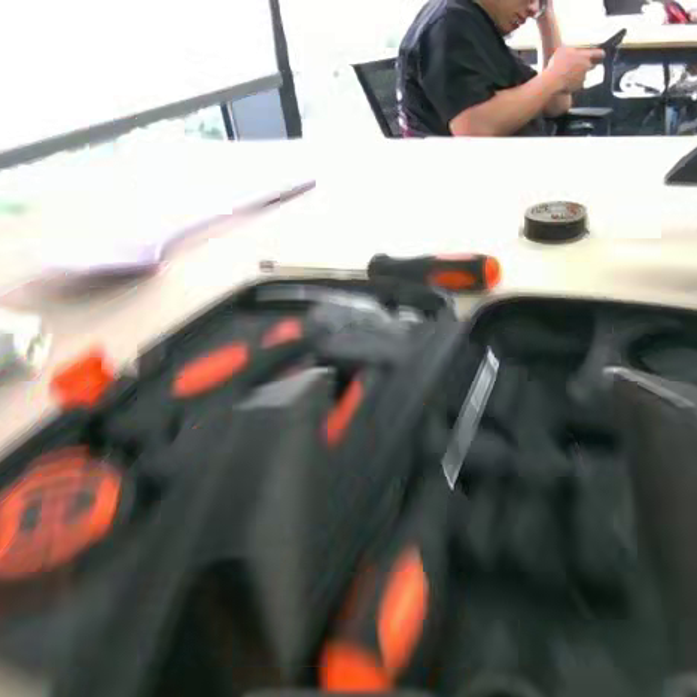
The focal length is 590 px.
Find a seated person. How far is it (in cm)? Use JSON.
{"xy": [489, 61], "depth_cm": 110.3}
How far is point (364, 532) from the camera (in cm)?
19.0
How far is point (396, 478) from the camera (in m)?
0.207
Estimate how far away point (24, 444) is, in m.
0.247
